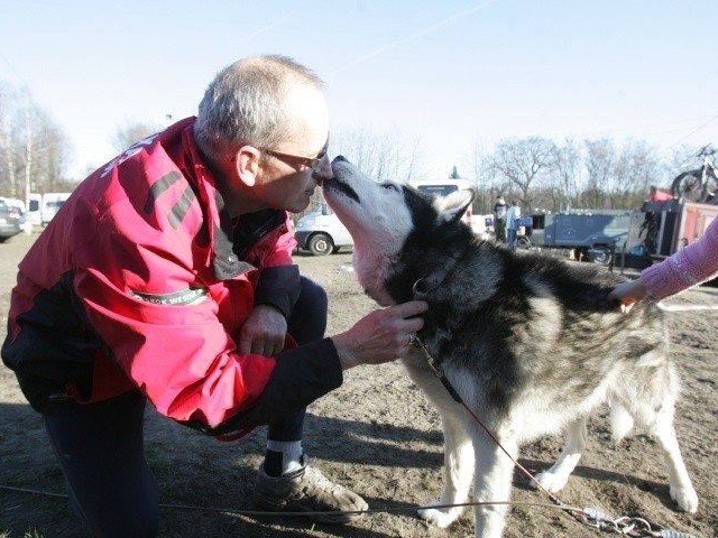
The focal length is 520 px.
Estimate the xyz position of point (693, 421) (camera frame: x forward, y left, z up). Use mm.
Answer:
(3656, -2346, -1073)

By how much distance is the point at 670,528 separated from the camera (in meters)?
2.60

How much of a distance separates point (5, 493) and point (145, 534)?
43.8 inches

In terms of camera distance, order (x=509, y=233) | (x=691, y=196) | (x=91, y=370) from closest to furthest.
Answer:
1. (x=91, y=370)
2. (x=691, y=196)
3. (x=509, y=233)

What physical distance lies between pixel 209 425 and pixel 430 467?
73.3 inches

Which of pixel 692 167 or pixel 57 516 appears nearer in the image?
pixel 57 516

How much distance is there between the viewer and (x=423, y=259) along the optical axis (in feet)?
7.97

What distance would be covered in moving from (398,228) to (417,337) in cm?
51

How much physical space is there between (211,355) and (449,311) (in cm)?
107

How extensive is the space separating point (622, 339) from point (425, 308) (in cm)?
117

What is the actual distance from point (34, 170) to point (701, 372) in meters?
61.8

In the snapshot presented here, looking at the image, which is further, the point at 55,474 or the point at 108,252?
the point at 55,474

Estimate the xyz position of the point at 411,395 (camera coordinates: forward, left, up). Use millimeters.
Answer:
(4215, -420, -1015)

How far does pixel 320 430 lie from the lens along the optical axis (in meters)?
3.59

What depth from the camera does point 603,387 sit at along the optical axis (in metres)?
2.70

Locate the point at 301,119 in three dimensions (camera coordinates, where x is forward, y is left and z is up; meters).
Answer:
(1.95, 0.21, 0.56)

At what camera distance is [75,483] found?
7.20ft

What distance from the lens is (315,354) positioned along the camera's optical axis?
73.3 inches

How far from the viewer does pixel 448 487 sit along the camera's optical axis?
271cm

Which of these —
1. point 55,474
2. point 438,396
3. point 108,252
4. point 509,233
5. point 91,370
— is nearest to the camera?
point 108,252

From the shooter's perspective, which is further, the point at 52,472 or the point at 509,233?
the point at 509,233

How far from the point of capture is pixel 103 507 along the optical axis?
216 cm

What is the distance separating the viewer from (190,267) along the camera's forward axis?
1813 mm
